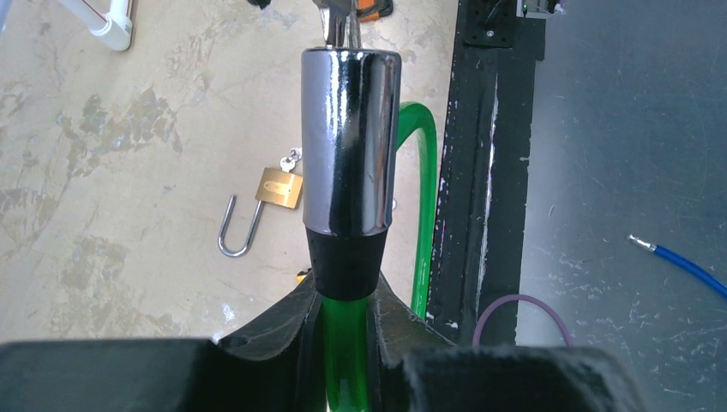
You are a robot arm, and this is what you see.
What's the camera's distance to the point at (165,107)? Answer in mm. 532mm
Q: distance between the point at (441,275) and the point at (33,254)? Answer in mm. 554mm
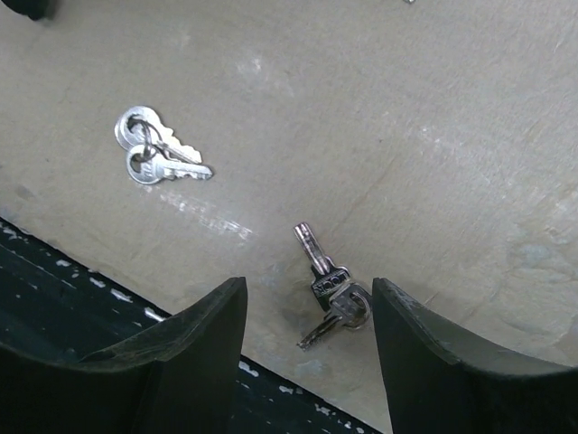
What's the camera's distance to the point at (431,123)? Answer in mm. 156mm
Q: distance between the point at (356,133) and the point at (431,123)? Answer in mm. 30mm
